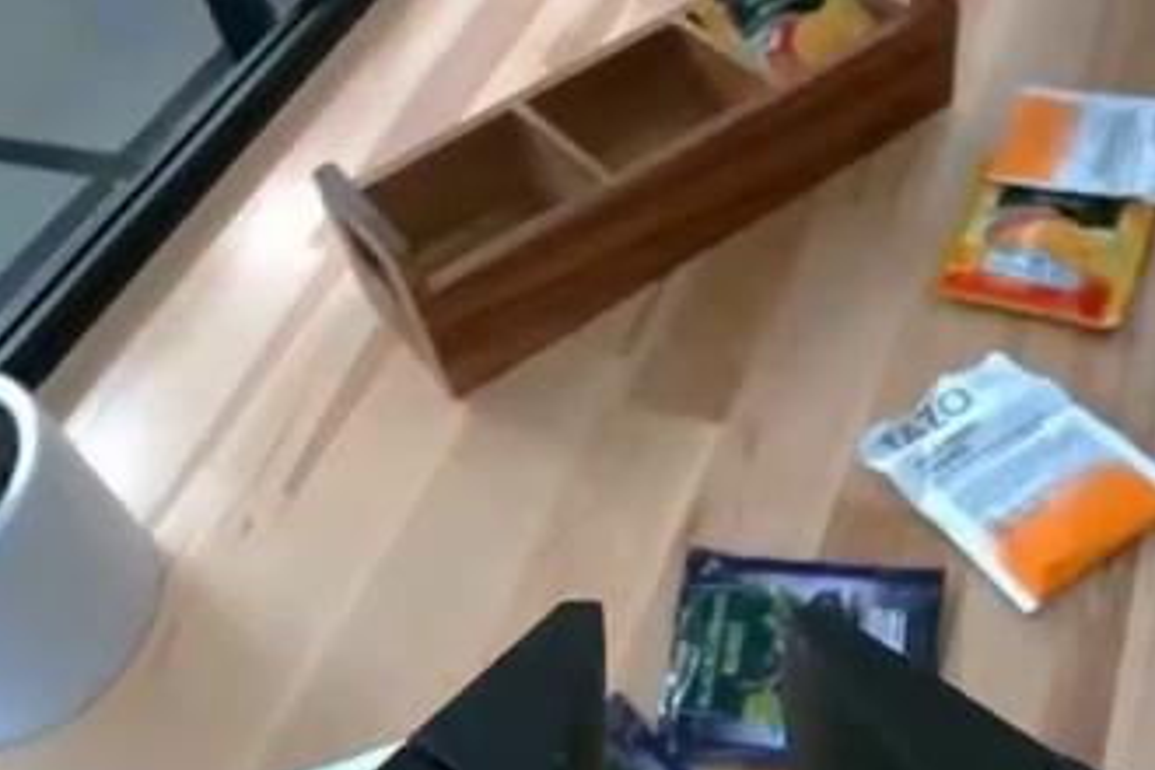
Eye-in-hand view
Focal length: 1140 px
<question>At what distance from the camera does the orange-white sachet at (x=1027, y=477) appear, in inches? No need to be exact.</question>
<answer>14 inches.</answer>
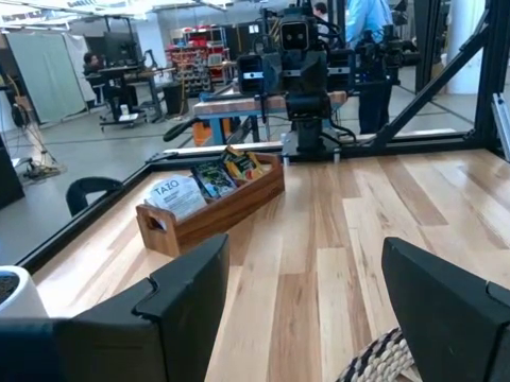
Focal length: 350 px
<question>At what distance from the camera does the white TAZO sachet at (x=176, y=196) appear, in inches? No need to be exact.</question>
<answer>18 inches.</answer>
